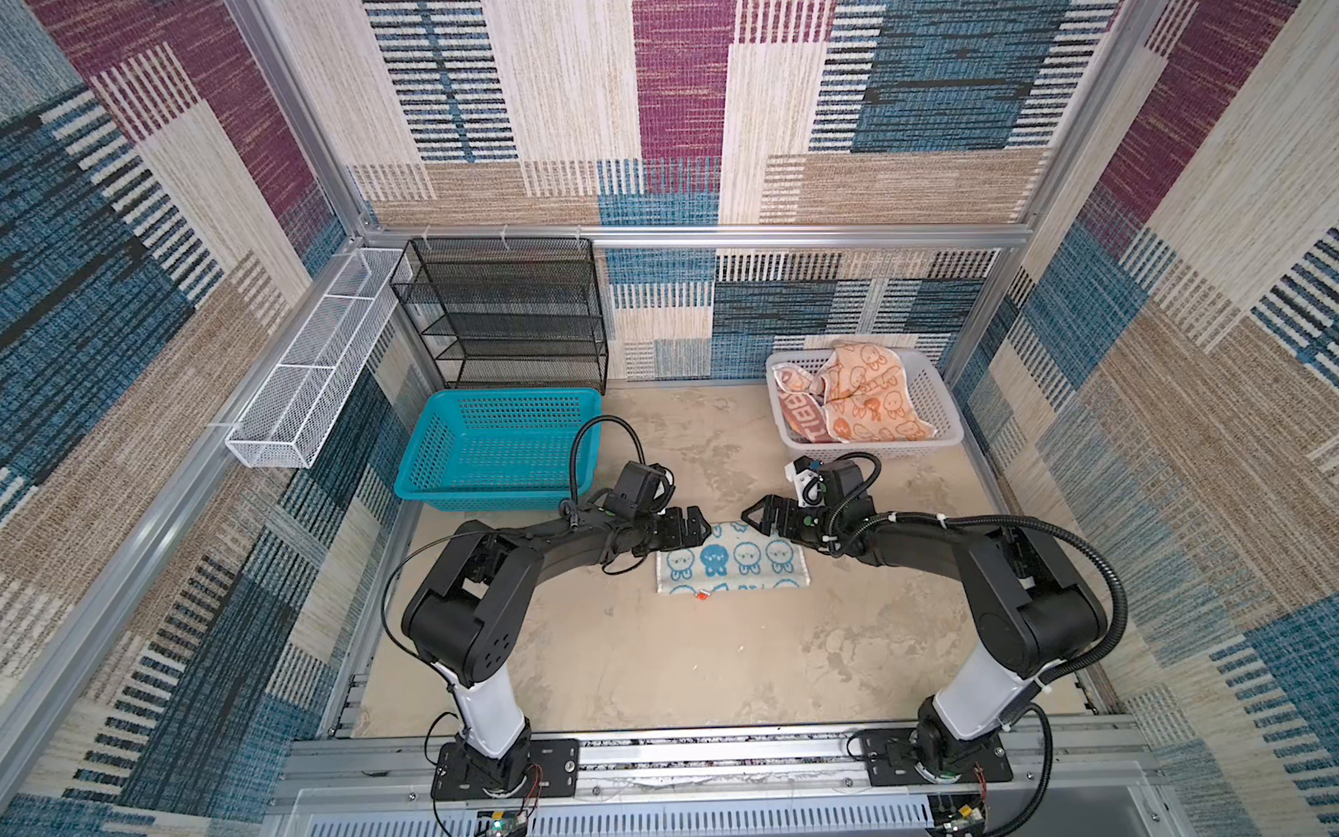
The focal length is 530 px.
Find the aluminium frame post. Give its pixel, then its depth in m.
(985, 340), 1.122 m
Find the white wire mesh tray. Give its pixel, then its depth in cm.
(280, 427), 70.8 cm
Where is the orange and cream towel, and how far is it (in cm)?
(870, 399), 114.0 cm
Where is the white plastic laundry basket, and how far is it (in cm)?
(934, 376), 110.6 cm
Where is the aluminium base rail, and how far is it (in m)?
(770, 784), 0.740 m
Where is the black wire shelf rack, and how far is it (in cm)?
(492, 312), 111.3 cm
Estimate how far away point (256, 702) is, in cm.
71.4
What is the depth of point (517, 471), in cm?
108.6
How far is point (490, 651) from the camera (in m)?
0.484
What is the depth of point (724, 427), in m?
1.154
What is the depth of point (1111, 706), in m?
0.827
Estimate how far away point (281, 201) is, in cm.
77.3
